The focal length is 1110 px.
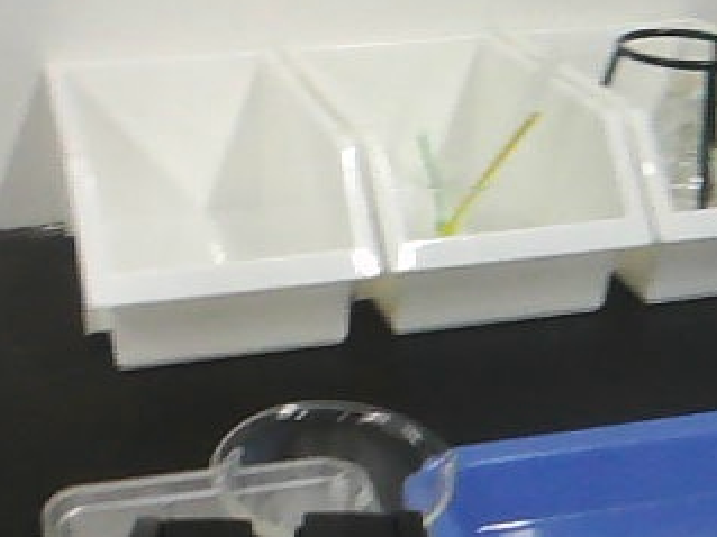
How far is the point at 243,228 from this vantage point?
2.404 feet

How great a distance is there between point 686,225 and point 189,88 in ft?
1.067

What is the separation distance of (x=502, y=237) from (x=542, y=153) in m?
0.108

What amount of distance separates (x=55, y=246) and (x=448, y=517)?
15.08 inches

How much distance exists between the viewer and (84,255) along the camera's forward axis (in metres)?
0.545

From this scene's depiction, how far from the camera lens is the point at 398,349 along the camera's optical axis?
615 mm

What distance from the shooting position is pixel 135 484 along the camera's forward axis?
1.600 feet

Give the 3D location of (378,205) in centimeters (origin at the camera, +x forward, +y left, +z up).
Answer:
(59.0, -1.0, 3.3)

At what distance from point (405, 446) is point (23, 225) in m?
0.452

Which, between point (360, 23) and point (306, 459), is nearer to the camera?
point (306, 459)

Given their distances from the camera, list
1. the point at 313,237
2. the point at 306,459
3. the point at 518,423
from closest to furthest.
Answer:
the point at 306,459
the point at 518,423
the point at 313,237

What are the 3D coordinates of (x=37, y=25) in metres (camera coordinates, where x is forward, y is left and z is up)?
(0.697, 0.204, 0.154)

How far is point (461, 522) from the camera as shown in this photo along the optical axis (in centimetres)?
46.8

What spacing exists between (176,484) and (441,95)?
15.65 inches

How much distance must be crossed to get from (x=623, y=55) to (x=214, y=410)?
1.144 feet

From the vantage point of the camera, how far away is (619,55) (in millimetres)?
716

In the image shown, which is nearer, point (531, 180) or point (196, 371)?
point (196, 371)

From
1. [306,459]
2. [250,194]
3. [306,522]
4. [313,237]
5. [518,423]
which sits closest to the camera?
[306,522]

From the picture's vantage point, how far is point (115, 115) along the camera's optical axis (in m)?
0.724

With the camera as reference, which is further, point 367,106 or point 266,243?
point 367,106

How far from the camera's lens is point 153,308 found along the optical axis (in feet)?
1.851

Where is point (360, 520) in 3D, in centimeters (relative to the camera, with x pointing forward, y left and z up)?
(11.8, 0.0, -2.7)

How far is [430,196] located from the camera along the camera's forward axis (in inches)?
30.01
